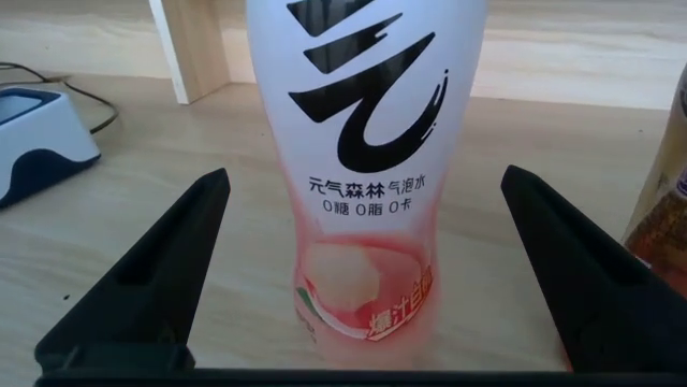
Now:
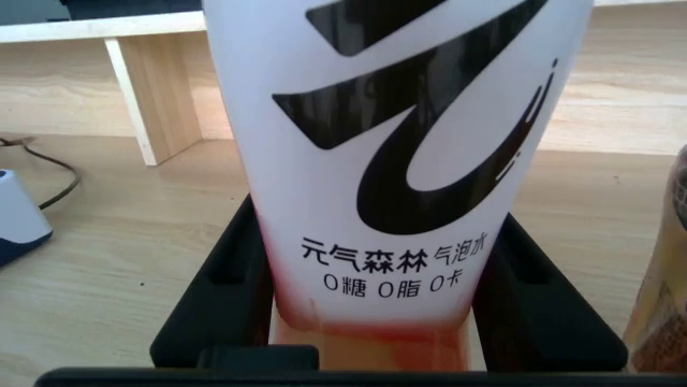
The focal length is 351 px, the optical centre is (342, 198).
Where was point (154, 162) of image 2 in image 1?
[186, 101]
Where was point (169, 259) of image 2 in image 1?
hidden
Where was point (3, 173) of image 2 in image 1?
[58, 96]
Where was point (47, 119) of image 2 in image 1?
[83, 59]
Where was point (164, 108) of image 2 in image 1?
[197, 48]
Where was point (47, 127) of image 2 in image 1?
[83, 67]
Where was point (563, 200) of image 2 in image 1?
[583, 150]
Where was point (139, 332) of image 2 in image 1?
hidden
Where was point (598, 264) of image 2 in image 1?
[610, 206]
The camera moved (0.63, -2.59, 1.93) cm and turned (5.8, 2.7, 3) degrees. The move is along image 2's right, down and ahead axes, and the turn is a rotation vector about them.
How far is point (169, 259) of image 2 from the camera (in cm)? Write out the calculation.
Match in image 1: hidden, so can't triangulate
Depth by eye ≈ 28.3 cm
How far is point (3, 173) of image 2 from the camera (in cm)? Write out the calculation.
Match in image 1: (58, 96)
Lens distortion: small
With the camera's turn undone = (58, 96) rotated by (-5.8, -2.7, -3) degrees = (32, 146)
Shift in x = 32 − 3 = 29 px
Pixels from centre = 32 − 342 = -310 px
Depth = (focal length × move right − pixels from centre × move ahead) / shift = (351 × 0.63 − (-310) × 1.93) / 29 = (221.13 − (-598.3)) / 29 = 819.43 / 29 = 28.3 cm
